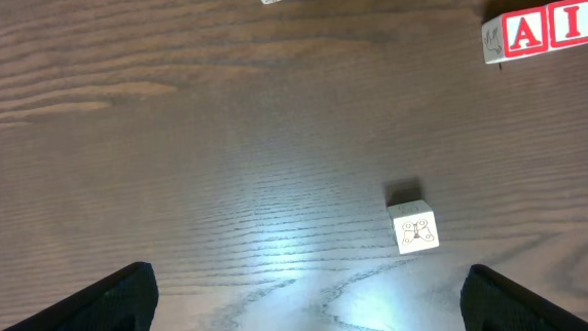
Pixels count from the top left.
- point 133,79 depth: 11.0 inches
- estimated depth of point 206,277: 12.0 inches
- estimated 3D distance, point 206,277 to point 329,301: 4.5 inches
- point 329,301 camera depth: 11.7 inches
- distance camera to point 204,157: 11.2 inches
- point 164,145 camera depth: 11.3 inches
